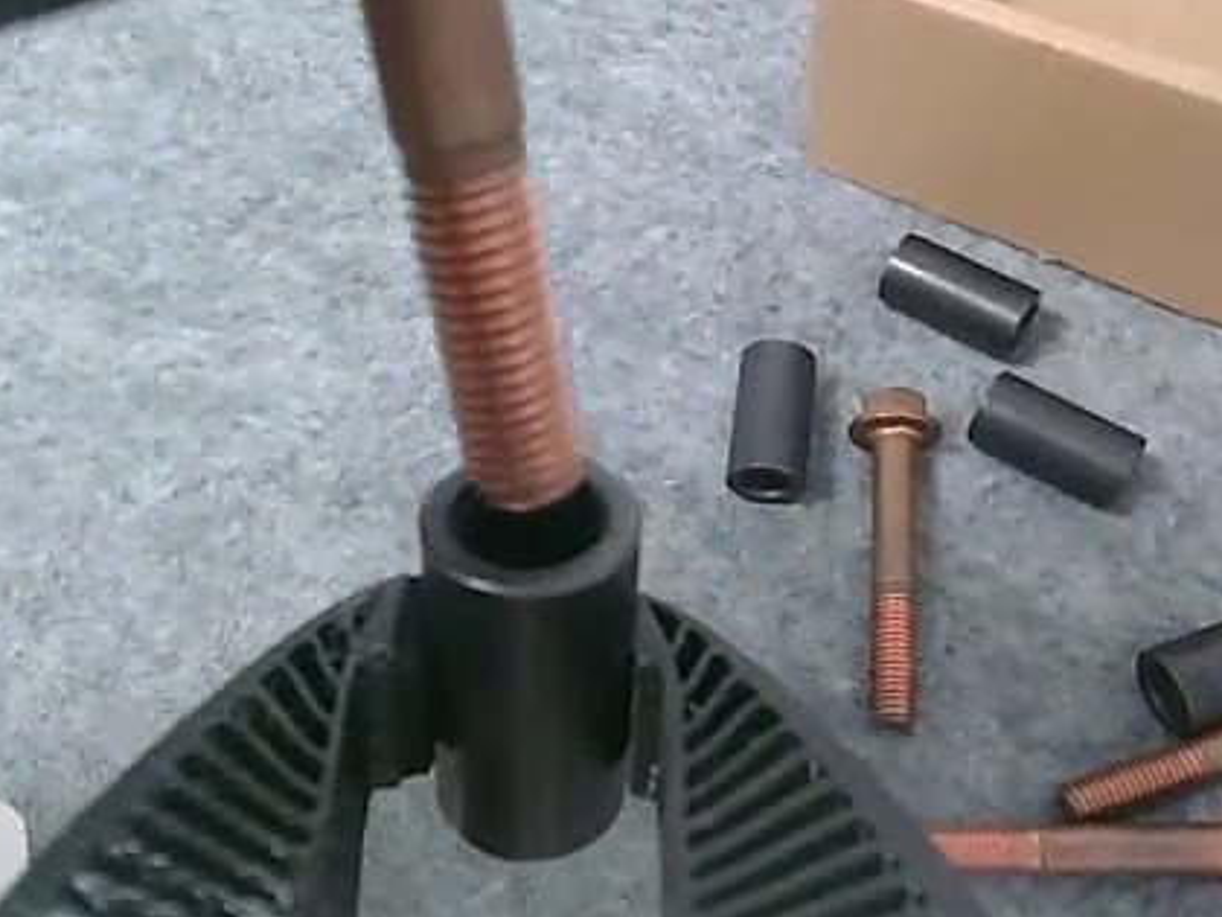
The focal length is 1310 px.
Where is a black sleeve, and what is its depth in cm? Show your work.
Location: (528, 688)
Edge pixels: (423, 662), (632, 662)
Apparent span = 632 - 423 = 209 px
Real span ≈ 2.0 cm
Depth = focal length * real span / apparent span = 1310 * 2.0 / 209 = 12.5 cm
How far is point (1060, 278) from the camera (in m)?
0.323
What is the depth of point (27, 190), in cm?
37.1
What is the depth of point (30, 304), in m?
0.350
